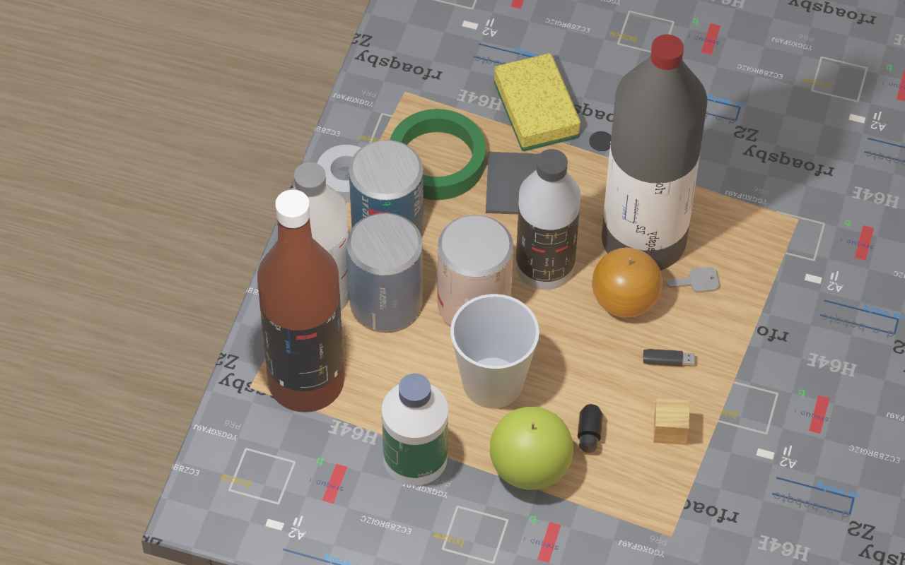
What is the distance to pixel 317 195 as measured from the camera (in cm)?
241.4

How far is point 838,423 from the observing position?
2.490 metres

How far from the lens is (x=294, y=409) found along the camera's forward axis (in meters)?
2.490

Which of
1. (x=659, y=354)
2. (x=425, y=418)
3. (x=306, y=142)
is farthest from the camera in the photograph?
(x=306, y=142)

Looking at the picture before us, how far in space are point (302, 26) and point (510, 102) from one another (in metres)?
1.122

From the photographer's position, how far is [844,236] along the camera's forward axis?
2615 mm

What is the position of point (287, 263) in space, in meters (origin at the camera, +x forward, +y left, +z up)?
(2.312, 0.151, 0.018)

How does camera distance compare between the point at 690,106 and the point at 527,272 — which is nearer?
the point at 690,106

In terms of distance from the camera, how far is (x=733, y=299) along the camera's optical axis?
2.570 metres

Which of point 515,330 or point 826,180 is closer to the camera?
point 515,330

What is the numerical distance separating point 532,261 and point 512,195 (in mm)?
119

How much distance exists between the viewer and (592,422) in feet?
8.076

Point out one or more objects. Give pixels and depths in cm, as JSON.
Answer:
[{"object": "cup", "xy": [493, 348], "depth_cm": 251.4}, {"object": "coin", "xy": [600, 140], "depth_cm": 267.8}]

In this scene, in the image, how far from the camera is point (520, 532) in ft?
7.940

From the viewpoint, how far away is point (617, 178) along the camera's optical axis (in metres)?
2.485

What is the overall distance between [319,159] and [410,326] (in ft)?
0.713

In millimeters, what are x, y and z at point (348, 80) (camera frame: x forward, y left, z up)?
(2724, 111, 218)

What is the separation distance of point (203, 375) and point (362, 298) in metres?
0.941
